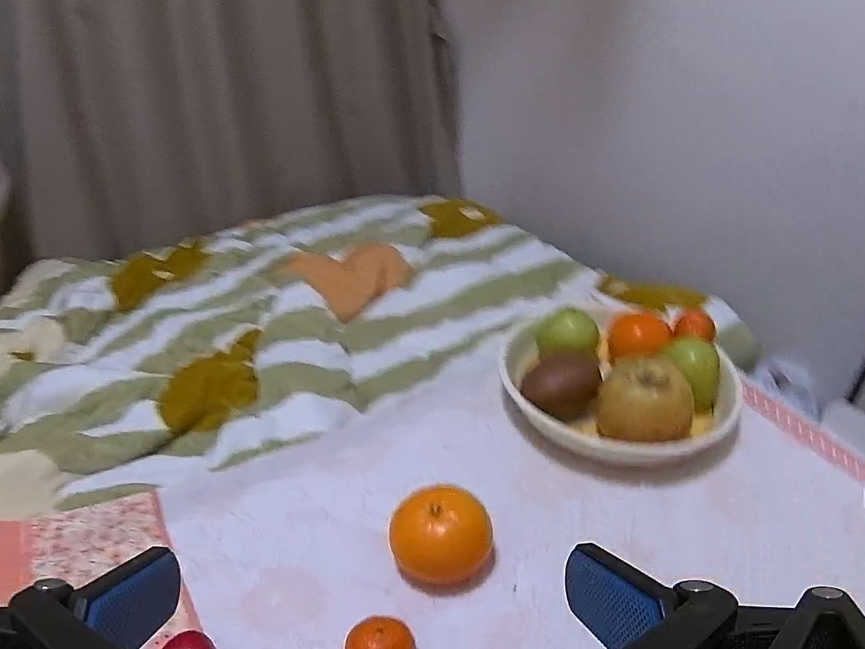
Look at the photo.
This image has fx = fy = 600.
Question: In three-dimensional space, how far apart are the striped quilt at column 110, row 378 and the large orange at column 441, row 531?
Answer: 68.5 cm

Question: How wide is the large orange at column 441, row 531 where the fingers would close on it?
Answer: 5.8 cm

Question: Compute the depth of the striped quilt at column 110, row 378 in camera coordinates.
Answer: 84.2 cm

